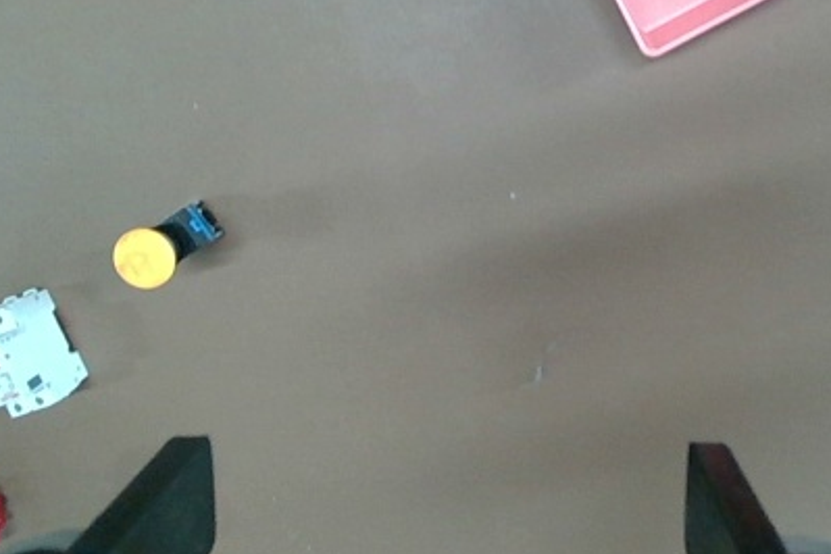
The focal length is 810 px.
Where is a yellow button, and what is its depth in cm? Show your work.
Pixel: (142, 255)
Edge pixels: (113, 258), (175, 258)
Size in pixels = 175 - 113 = 62 px
Real size ≈ 3.8 cm
Depth = focal length * real size / size in pixels = 810 * 3.8 / 62 = 49.6 cm
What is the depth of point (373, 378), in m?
0.592
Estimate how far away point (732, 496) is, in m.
0.126
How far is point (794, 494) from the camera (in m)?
0.593
